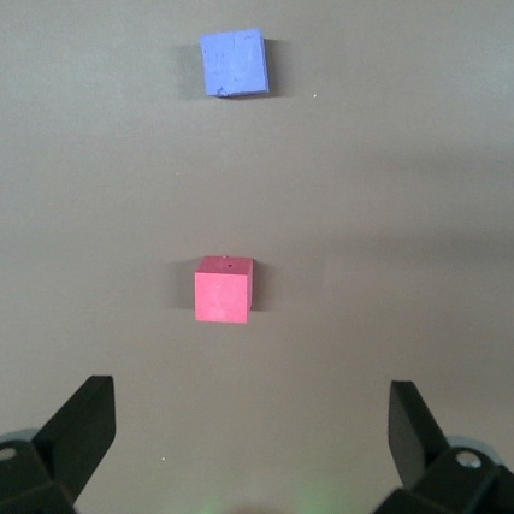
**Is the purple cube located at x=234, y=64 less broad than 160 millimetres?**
Yes

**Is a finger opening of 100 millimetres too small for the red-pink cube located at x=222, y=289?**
No

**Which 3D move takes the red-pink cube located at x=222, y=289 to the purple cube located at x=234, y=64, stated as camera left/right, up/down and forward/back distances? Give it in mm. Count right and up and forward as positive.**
[+20, +233, -61]

